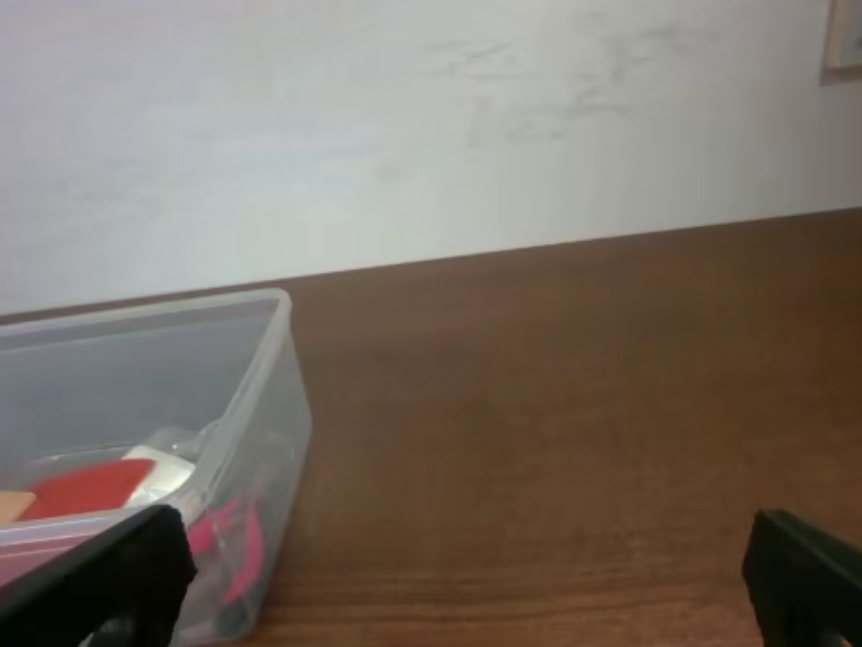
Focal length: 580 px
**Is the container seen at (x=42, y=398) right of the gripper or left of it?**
left

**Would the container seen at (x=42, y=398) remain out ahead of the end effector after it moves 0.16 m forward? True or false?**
true

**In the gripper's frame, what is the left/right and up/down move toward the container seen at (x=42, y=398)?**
left by 0.286 m / down by 0.138 m

